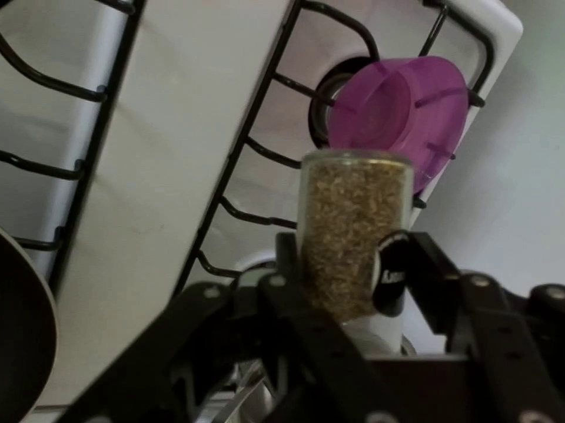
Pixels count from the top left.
Check whether the distance from the camera to pixel (502, 110) is below 40 inches. True or false? -> True
Pixel (462, 255): how much farther than pixel (180, 55)? -> About 8.5 inches
Looking at this photo, would you say pixel (87, 396) is nearer to the camera than pixel (459, 89)? True or false? -> True
What is the direct line distance between pixel (152, 386) and pixel (87, 396)? -> About 0.5 inches
What depth would a depth sensor at the camera report for pixel (92, 343)? -> About 15.4 inches
